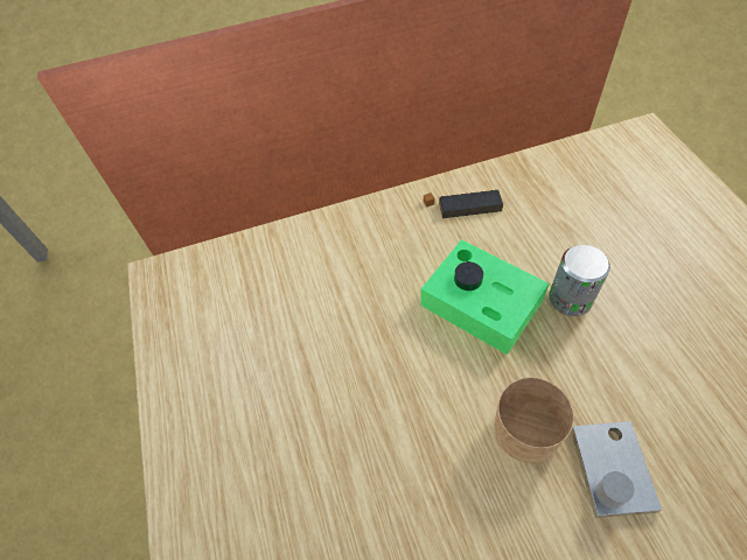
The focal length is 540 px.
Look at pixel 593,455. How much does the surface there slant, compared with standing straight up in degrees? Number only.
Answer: 90
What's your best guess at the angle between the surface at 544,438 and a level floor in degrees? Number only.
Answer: 0
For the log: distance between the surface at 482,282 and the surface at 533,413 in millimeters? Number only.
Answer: 225
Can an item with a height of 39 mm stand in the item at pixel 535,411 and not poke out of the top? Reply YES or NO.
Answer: YES.
